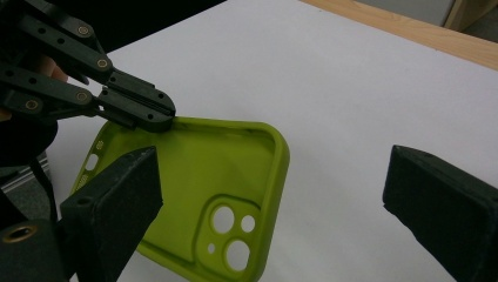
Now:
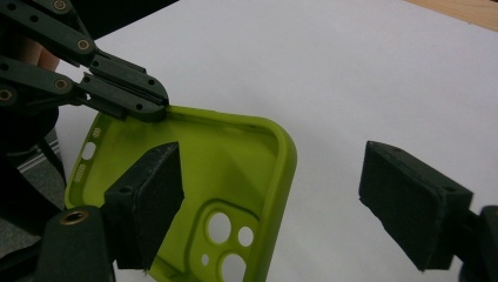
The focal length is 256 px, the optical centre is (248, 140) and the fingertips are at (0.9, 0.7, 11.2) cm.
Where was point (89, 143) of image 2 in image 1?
[92, 155]
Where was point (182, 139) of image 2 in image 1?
[186, 146]
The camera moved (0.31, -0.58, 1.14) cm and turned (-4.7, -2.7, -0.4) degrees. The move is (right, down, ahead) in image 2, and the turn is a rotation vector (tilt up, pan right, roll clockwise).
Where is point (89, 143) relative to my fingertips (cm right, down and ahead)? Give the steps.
In image 1: (92, 155)
Lens distortion: small, but there's too little parallax to triangulate reliably
Depth ≈ 17.7 cm
Right of the camera = (x − centre x) × depth ÷ focal length = (89 − 248) × 17.7 ÷ 256 = -11.0 cm
Down from the camera = (y − centre y) × depth ÷ focal length = (143 − 140) × 17.7 ÷ 256 = 0.2 cm
Offset = (right, down, depth) − fingertips = (-11.0, 0.2, 17.7) − (0.9, 0.7, 11.2) = (-11.9, -0.5, 6.5) cm
Between the fingers? no
